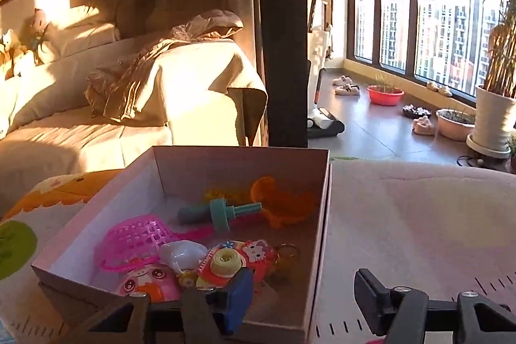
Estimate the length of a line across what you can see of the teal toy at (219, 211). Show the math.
Physical size ≈ 2.9 cm
Endpoints: (217, 231), (221, 197)
Apparent size = √((221 − 217)² + (231 − 197)²) = 34 px
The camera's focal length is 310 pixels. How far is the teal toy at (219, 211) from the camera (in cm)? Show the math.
Depth = focal length × physical size ÷ apparent size = 310 × 2.9 ÷ 34 = 26.4 cm
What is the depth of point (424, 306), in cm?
8.1
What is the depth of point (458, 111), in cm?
213.7
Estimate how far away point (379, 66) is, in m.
3.27
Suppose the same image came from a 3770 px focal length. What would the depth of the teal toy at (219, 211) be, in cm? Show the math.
Depth = focal length × physical size ÷ apparent size = 3770 × 2.9 ÷ 34 = 321.6 cm
